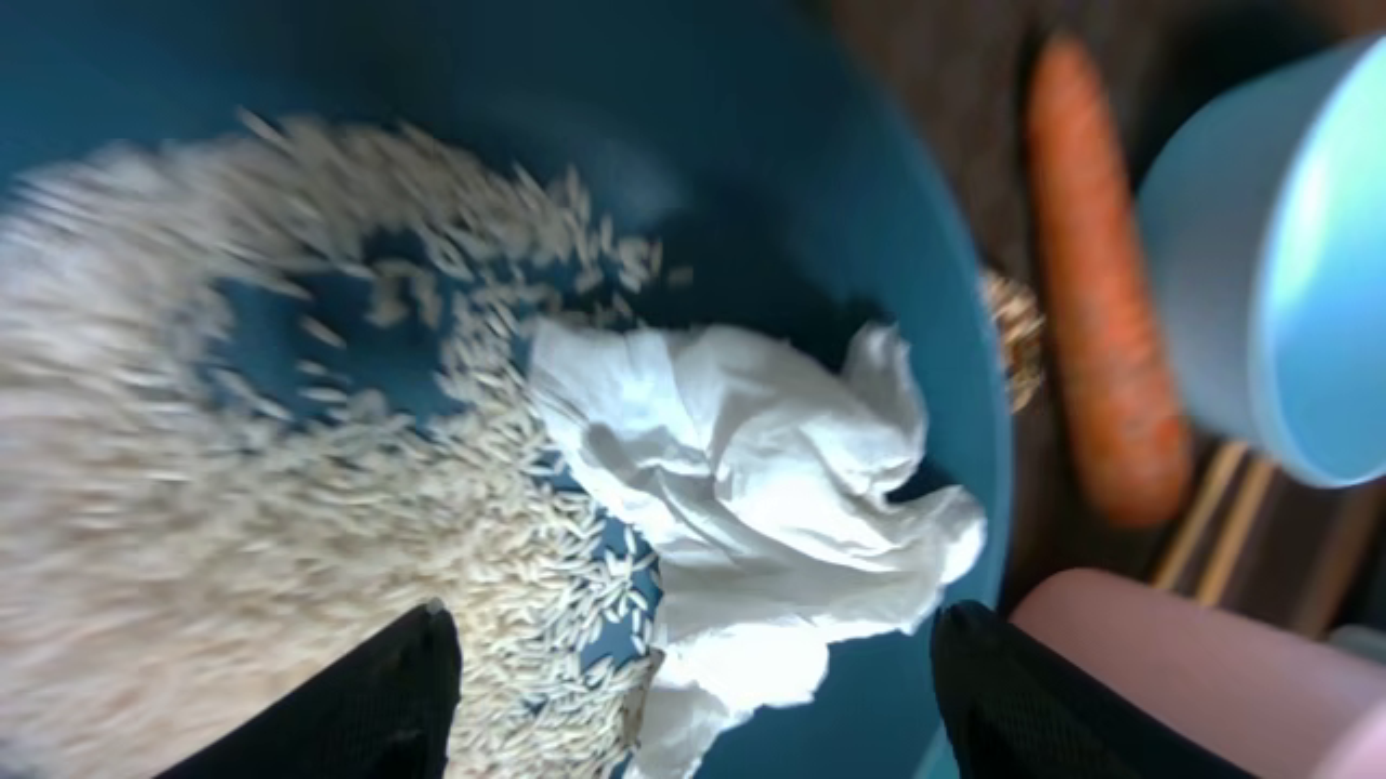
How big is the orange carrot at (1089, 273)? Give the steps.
Actual size ≈ 13.2 cm
Edge pixels: (1038, 59), (1150, 524)
Apparent size = √((1150 − 1038)² + (524 − 59)²) = 478 px
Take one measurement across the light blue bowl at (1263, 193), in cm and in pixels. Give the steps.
Actual size ≈ 9.6 cm
Edge pixels: (1262, 78), (1262, 446)
Apparent size = 446 − 78 = 368 px
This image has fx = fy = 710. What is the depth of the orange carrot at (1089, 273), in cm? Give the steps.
Distance from the camera = focal length × actual size ÷ apparent size = 710 × 13.2 ÷ 478 = 19.6 cm
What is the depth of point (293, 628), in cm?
12.5
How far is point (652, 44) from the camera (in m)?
0.112
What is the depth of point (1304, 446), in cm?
19.7
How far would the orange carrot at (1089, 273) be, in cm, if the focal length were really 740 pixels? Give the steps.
Distance from the camera = focal length × actual size ÷ apparent size = 740 × 13.2 ÷ 478 = 20.4 cm
